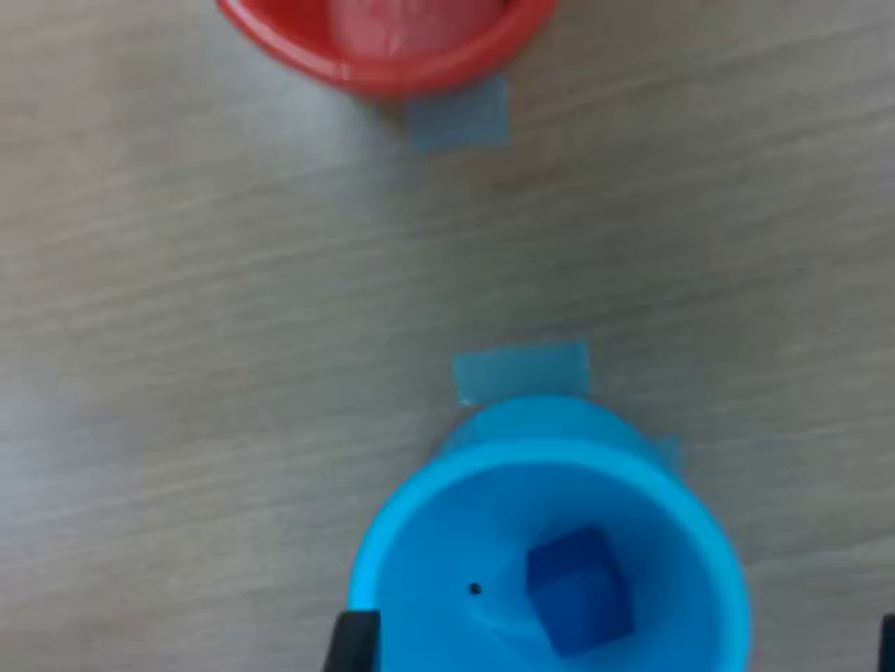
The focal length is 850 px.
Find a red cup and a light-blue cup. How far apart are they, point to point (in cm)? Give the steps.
Red cup: pixel (299, 31), depth ≈ 21.0 cm
Light-blue cup: pixel (492, 517), depth ≈ 28.2 cm
Difference in the image plane ≈ 14.3 cm
Depth difference = 28.2 - 21.0 = 7.2 cm
Total distance = √(difference in the image plane² + depth difference²) = √(14.3² + 7.2²) = 16.0 cm
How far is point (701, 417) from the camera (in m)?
0.275
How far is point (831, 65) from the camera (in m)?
0.249
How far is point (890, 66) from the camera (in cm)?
24.7
